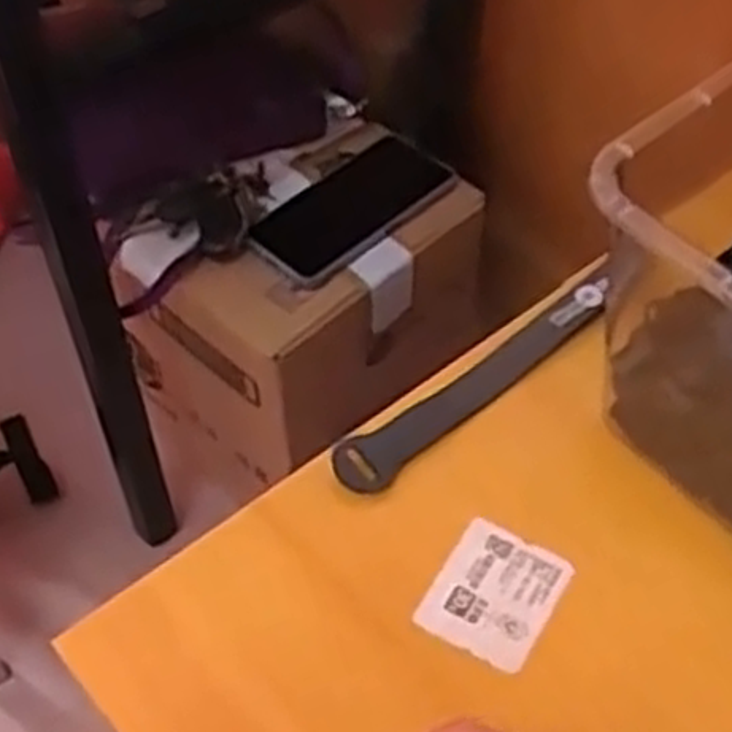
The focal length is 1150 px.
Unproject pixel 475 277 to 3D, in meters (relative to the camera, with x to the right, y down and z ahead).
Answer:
(0.093, -0.074, 0.988)

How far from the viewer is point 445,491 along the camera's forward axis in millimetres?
505

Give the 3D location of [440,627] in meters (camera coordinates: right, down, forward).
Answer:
(0.031, 0.108, 0.466)

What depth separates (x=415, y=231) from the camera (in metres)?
0.91

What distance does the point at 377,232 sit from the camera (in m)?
0.90

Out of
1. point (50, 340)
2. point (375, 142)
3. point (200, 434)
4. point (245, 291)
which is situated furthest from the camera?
point (50, 340)

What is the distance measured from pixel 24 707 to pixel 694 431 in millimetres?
734

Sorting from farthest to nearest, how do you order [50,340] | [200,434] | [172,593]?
[50,340]
[200,434]
[172,593]

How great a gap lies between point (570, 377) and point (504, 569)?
0.11m

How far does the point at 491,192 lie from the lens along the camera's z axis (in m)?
0.95

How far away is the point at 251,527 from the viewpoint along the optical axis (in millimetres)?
491

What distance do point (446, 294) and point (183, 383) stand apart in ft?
0.83

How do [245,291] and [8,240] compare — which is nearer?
[245,291]

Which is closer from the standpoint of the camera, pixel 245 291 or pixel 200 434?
pixel 245 291

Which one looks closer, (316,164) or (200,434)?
(316,164)

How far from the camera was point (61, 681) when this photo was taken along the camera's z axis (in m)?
0.99

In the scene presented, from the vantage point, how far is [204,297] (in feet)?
2.84

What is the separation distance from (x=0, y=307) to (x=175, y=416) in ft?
0.95

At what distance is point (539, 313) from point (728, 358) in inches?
4.00

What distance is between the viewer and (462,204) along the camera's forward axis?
36.41 inches

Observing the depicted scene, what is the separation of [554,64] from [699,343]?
436 mm

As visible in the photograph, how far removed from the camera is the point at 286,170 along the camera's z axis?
3.136 feet

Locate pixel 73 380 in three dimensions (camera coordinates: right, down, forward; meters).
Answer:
(-0.303, 0.016, 1.196)
